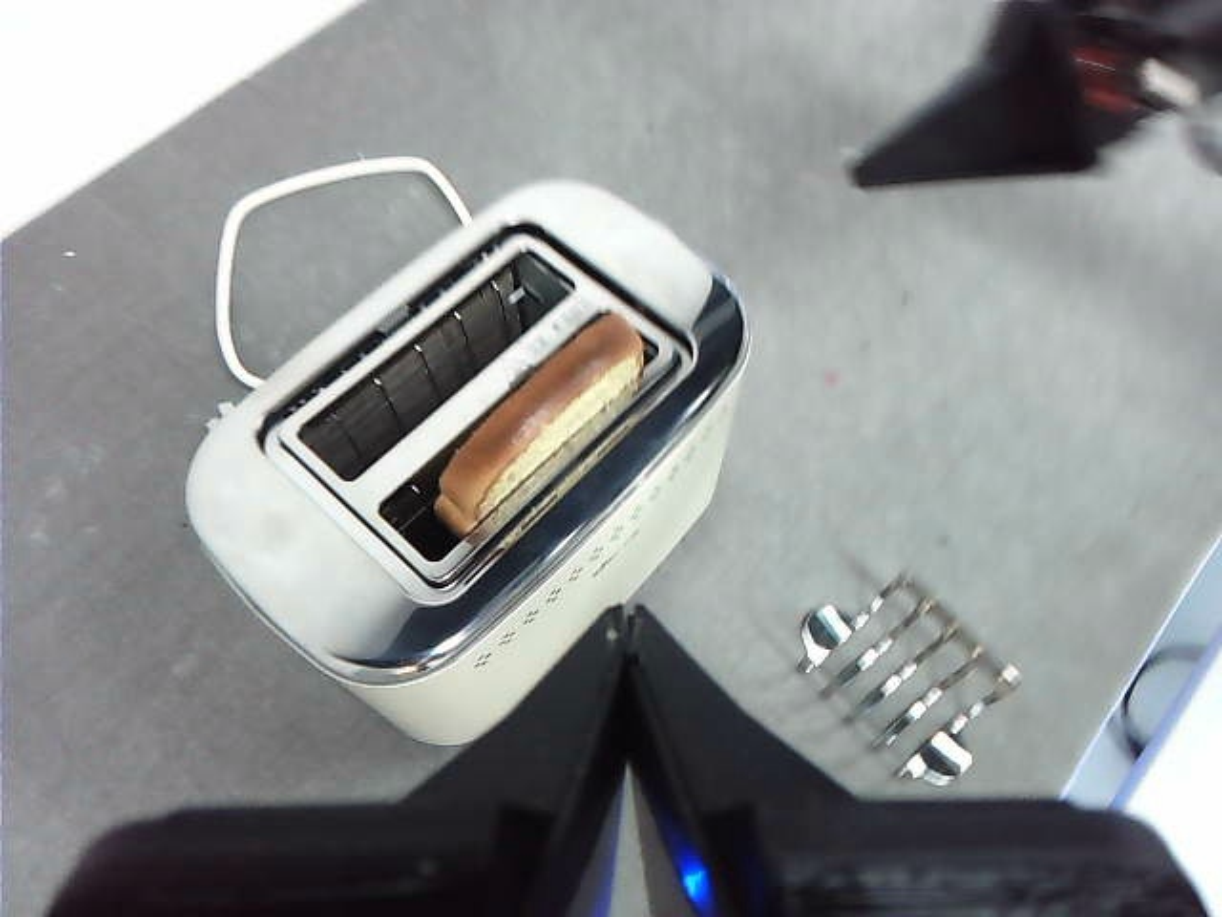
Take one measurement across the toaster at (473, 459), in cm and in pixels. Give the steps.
Actual span: about 24.8 cm
Edges: (285, 639), (692, 251)
Apparent span = sqrt((692 - 285)^2 + (639 - 251)^2) = 562 px
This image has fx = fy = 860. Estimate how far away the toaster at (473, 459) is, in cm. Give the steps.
Depth = focal length * actual span / apparent span = 860 * 24.8 / 562 = 38.0 cm
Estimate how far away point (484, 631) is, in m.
0.34
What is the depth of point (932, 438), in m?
0.58
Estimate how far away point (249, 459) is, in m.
0.36
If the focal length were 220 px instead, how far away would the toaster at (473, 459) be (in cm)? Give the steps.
Depth = focal length * actual span / apparent span = 220 * 24.8 / 562 = 9.7 cm
